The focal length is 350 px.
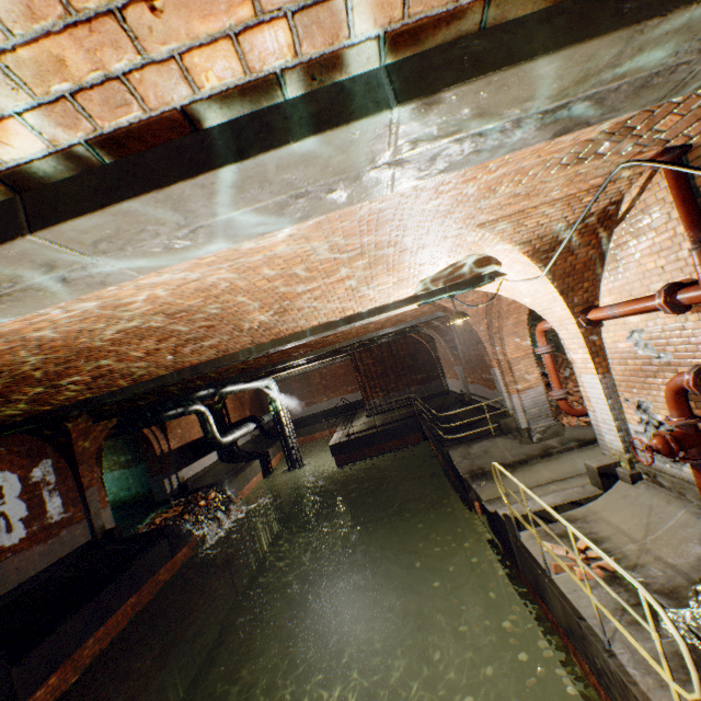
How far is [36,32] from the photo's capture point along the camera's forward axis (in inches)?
31.6

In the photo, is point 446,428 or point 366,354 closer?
point 446,428

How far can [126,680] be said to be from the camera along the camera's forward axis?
8844 millimetres

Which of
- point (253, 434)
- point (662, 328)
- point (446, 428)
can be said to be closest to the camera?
point (662, 328)

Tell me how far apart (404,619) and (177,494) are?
10.9 meters

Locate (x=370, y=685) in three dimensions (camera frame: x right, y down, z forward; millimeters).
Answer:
(584, 9644, 10102)

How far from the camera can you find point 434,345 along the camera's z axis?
66.5 feet

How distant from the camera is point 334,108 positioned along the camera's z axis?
1094mm

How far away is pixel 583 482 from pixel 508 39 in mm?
8229

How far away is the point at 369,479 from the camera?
60.7 ft

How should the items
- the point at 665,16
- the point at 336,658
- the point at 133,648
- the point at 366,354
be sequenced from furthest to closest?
the point at 366,354, the point at 336,658, the point at 133,648, the point at 665,16

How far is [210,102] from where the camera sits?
3.44ft

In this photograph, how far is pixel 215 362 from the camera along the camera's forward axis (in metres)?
6.24

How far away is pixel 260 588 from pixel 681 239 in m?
18.3

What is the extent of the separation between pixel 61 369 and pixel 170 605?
993cm

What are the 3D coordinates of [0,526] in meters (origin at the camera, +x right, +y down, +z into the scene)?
(-9.15, 4.60, 9.16)

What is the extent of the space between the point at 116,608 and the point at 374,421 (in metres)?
13.6

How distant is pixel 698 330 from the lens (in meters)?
4.05

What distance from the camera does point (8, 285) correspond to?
4.64 feet

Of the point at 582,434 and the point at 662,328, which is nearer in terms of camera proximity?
the point at 662,328

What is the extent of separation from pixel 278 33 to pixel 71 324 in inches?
139

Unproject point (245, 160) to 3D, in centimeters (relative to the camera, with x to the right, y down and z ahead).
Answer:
(-33, -60, 111)

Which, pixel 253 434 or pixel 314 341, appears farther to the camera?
pixel 253 434
